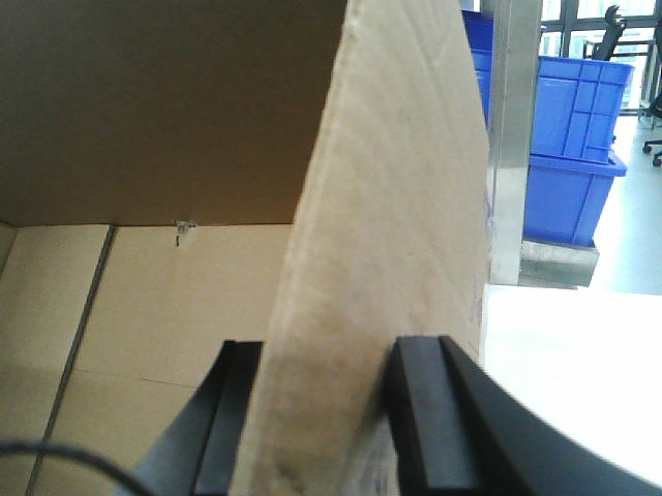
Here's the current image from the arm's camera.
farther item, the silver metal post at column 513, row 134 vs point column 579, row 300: Point column 579, row 300.
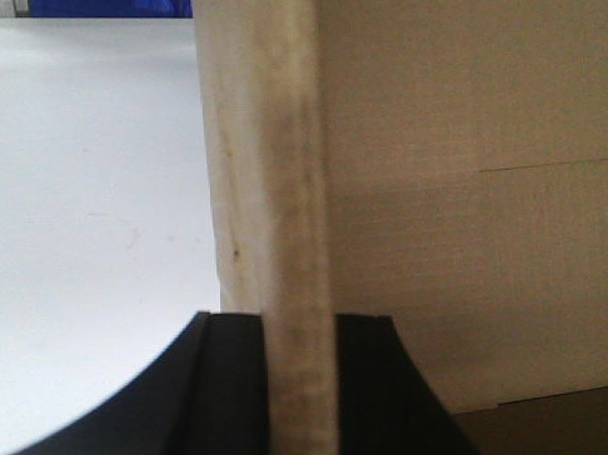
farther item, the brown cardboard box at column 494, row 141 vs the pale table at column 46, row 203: The pale table.
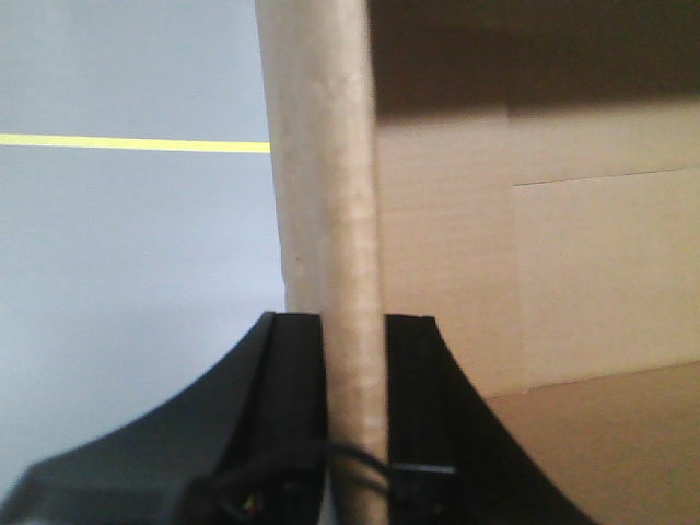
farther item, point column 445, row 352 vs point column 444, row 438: Point column 445, row 352.
